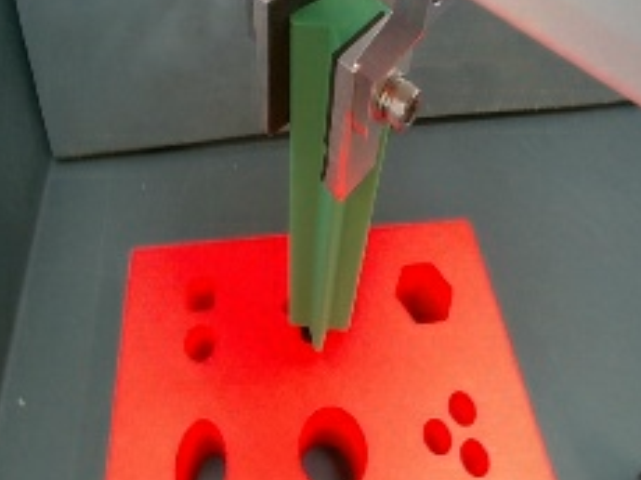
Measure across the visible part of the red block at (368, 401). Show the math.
True size ≈ 22.6 cm
Edges: (115, 401), (528, 401)
Size in the image = 528 - 115 = 413 px
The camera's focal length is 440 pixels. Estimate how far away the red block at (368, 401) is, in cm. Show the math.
Distance = focal length * true size / size in the image = 440 * 22.6 / 413 = 24.1 cm
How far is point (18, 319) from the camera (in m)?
0.314
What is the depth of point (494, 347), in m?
0.254
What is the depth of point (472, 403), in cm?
23.9
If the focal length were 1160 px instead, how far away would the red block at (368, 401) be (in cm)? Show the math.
Distance = focal length * true size / size in the image = 1160 * 22.6 / 413 = 63.5 cm
